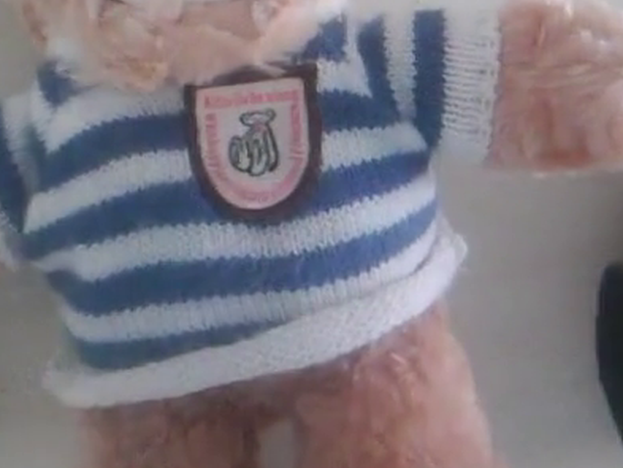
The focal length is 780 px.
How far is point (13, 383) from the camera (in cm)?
25.8
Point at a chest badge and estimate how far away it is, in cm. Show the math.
Position in the image: (252, 122)
Edge pixels: (249, 75), (263, 218)
Size in the image = sqrt((263 - 249)^2 + (218 - 75)^2) = 144 px
Real size: about 3.5 cm
Depth = focal length * real size / size in the image = 780 * 3.5 / 144 = 19.0 cm
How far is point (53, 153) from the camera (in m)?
0.199
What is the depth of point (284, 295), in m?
0.189
